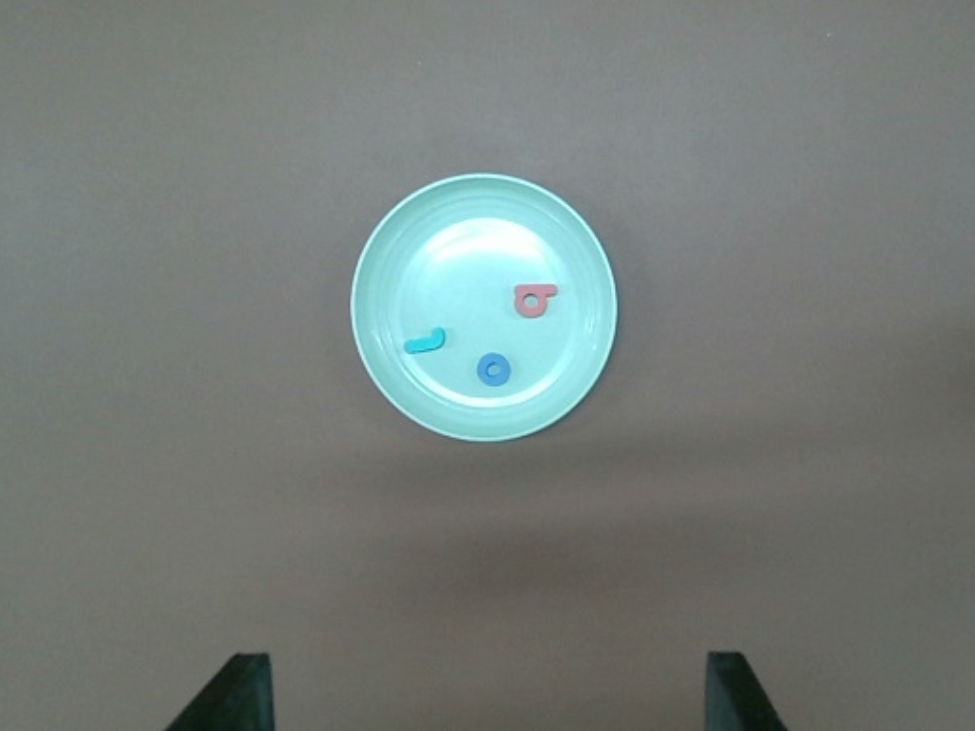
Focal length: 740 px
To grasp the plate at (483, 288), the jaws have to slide left.
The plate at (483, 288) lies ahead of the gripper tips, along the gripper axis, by 40.9 cm.
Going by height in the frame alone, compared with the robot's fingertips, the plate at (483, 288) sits higher.
